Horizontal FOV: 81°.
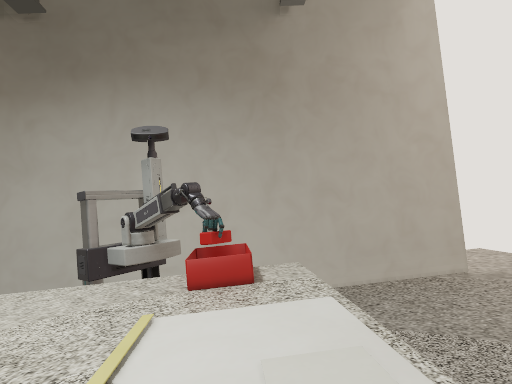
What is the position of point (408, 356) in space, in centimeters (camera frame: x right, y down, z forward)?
(25.7, 27.7, 50.9)

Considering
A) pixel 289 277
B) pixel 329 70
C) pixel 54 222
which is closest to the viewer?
pixel 289 277

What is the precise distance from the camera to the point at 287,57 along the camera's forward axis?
3994 mm

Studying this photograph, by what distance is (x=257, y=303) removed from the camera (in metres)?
0.863

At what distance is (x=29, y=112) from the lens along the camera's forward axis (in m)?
3.665

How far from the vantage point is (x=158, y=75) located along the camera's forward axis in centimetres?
382.9

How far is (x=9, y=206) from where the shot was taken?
3.582 m

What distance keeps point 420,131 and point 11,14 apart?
17.802ft

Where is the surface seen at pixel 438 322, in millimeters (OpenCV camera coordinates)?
(1562, 1117, 2585)

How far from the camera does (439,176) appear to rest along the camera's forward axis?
4.085 metres

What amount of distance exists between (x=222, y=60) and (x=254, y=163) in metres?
1.402

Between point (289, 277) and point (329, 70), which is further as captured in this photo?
point (329, 70)

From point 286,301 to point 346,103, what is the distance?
3.680 meters

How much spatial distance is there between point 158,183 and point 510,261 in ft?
16.753

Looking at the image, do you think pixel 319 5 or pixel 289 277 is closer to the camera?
pixel 289 277

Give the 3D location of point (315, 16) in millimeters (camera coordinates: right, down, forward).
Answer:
(800, -2360, 4062)

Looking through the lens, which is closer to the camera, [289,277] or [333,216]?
[289,277]

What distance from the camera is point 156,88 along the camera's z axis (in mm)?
3817

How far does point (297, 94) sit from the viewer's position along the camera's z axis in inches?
156.54

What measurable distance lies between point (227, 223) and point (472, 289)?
2873mm

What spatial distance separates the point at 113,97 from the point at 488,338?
4.436 metres

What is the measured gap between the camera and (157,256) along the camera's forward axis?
1.643 m

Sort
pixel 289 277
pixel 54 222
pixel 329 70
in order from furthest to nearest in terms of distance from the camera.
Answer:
pixel 329 70 → pixel 54 222 → pixel 289 277
